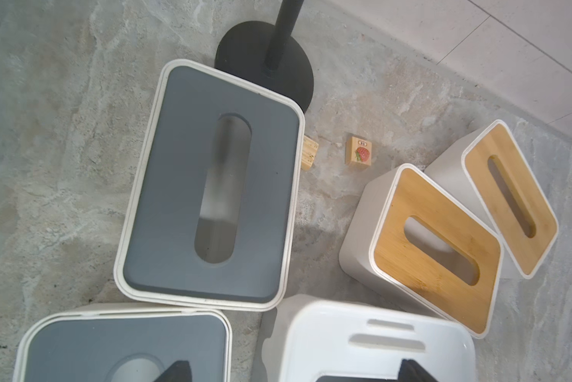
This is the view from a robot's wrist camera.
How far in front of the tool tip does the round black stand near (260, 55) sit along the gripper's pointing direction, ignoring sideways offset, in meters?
About 0.263 meters, forward only.
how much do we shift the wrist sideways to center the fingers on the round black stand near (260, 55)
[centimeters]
I'd say 4.0 centimeters to the left.
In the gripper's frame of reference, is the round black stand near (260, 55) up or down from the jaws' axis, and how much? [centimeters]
Shift 11.4 centimeters up.
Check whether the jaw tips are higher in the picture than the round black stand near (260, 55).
No.
